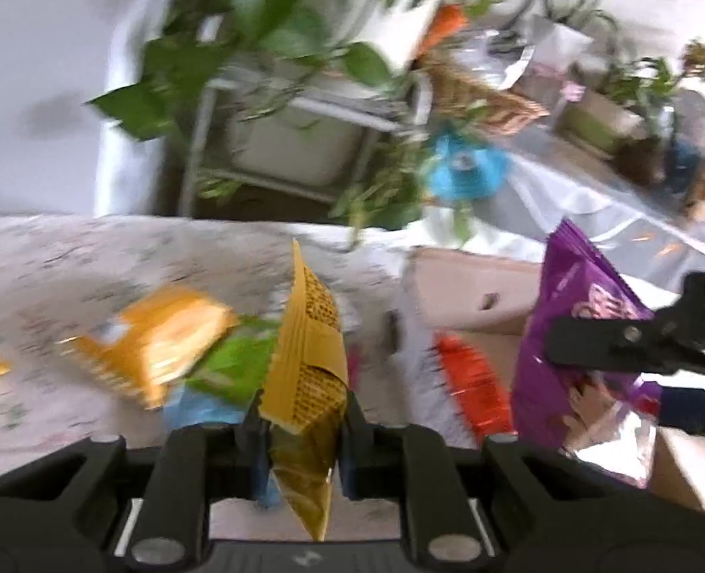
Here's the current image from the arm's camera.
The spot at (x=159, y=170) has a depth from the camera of 68.1 cm.
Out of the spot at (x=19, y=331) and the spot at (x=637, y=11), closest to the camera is the spot at (x=19, y=331).
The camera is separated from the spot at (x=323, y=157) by 72.3 cm.
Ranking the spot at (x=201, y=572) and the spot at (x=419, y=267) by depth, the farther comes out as the spot at (x=419, y=267).
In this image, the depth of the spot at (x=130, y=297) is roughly 37.4 cm.
